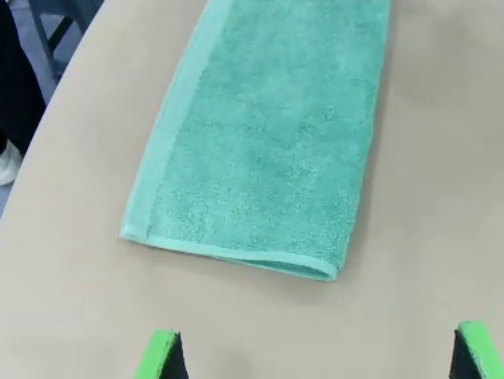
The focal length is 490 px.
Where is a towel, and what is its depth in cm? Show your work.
Position in the image: (268, 131)
Endpoints: (172, 81), (373, 121)
Size in the image = sqrt((373 - 172)^2 + (121 - 81)^2) = 205 px
Actual size: about 17.9 cm
Distance = focal length * actual size / size in the image = 490 * 17.9 / 205 = 42.8 cm
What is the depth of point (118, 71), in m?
0.414
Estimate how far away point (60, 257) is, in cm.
34.0
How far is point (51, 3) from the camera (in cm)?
113.0
